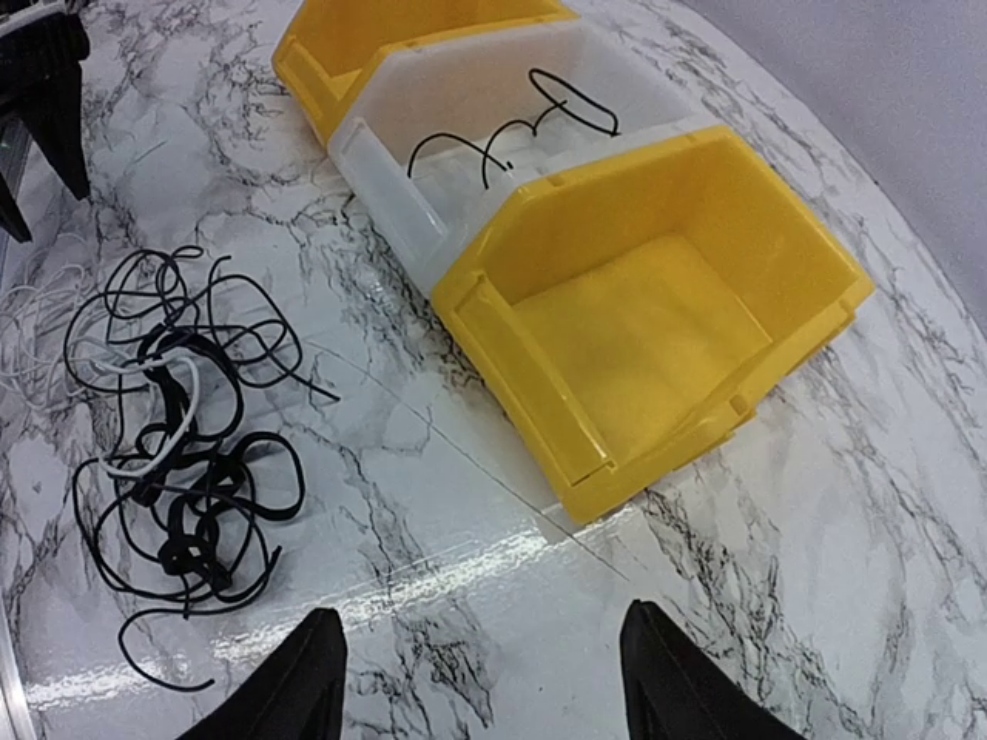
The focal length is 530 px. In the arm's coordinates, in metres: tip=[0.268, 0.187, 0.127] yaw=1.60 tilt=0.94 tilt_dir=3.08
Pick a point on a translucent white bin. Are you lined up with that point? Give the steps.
Translucent white bin: pixel (468, 85)
Going straight down, the gripper lands at: (451, 629)
Gap right in the image: about 0.003 m
Gap up in the image: about 0.278 m
Image right, in the arm's axes = (cos(yaw), sin(yaw)) = (cos(1.60), sin(1.60)) = (-0.029, 1.000)
Image up, in the arm's axes = (-sin(yaw), cos(yaw)) = (-1.000, -0.029)
Move = gap right * image right + gap up * image up = 0.003 * (-0.029, 1.000) + 0.278 * (-1.000, -0.029) = (-0.278, -0.005) m
New position = tip + move = (0.268, 0.187) + (-0.278, -0.005) = (-0.010, 0.182) m
Length of the move = sqrt((-0.278)^2 + (-0.005)^2) = 0.278 m
Lined up (within 0.02 m)? 0.278 >= 0.02, so no
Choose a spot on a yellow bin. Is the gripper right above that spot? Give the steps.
Yellow bin: pixel (645, 285)
Going straight down, the gripper lands at: (451, 629)
Gap right in the image: about 0.106 m
Gap up in the image: about 0.172 m
Image right, in the arm's axes = (cos(yaw), sin(yaw)) = (cos(1.60), sin(1.60)) = (-0.029, 1.000)
Image up, in the arm's axes = (-sin(yaw), cos(yaw)) = (-1.000, -0.029)
Move = gap right * image right + gap up * image up = 0.106 * (-0.029, 1.000) + 0.172 * (-1.000, -0.029) = (-0.175, 0.101) m
New position = tip + move = (0.268, 0.187) + (-0.175, 0.101) = (0.093, 0.288) m
Length of the move = sqrt((-0.175)^2 + 0.101^2) = 0.202 m
Lined up (within 0.02 m)? 0.202 >= 0.02, so no
